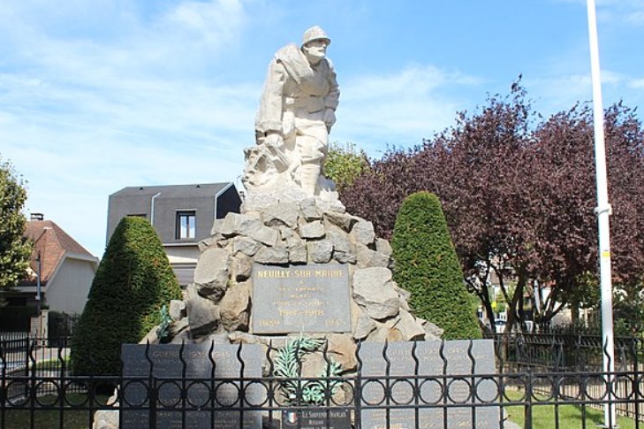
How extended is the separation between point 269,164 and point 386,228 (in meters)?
10.4

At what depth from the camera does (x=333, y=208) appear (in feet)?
32.7

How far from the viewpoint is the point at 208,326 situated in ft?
28.0

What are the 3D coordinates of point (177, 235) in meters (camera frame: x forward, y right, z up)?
(38.70, -8.13, -1.18)

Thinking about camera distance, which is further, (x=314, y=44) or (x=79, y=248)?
(x=79, y=248)

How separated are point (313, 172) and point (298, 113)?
3.19 ft

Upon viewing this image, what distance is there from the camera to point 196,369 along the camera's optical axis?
6.94m

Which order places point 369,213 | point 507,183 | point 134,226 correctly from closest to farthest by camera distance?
1. point 134,226
2. point 507,183
3. point 369,213

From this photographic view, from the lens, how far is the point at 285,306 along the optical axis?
8773 millimetres

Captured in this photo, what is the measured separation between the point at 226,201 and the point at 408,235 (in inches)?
1187

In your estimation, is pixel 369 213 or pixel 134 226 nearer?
pixel 134 226

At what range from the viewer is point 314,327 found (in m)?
8.68

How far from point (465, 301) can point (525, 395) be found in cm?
686

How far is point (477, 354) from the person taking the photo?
737 centimetres

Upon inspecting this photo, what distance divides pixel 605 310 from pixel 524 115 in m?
9.64

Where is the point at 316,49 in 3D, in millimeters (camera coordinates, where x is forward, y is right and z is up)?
(10265, -84, 2403)

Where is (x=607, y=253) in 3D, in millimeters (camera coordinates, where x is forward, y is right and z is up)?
(10255, 4076, -562)

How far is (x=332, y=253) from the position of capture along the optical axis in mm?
9186

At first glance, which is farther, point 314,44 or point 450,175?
point 450,175

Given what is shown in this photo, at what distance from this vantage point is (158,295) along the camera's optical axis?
13.6 meters

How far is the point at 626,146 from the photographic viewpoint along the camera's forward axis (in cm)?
1861

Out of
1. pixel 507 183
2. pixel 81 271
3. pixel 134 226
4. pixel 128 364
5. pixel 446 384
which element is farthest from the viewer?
pixel 81 271

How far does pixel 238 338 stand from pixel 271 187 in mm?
2634
